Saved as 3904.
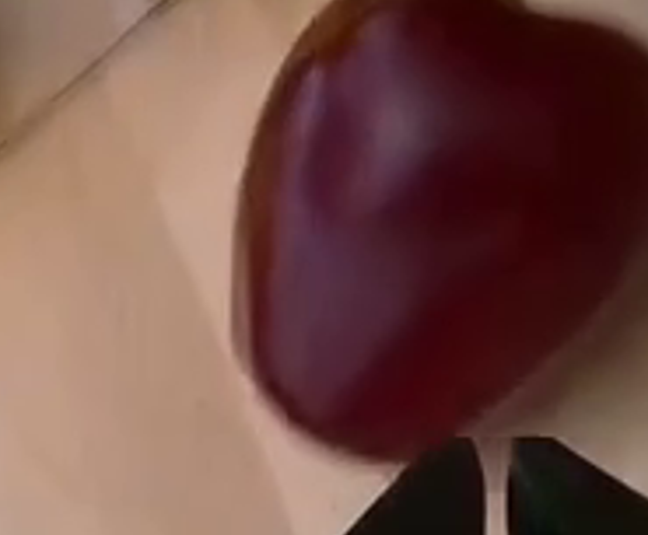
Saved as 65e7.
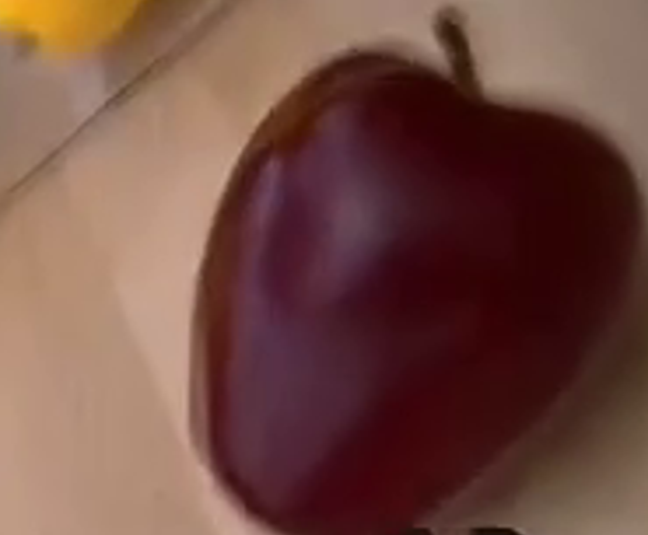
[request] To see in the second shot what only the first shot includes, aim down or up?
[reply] down
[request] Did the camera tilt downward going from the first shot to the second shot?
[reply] no
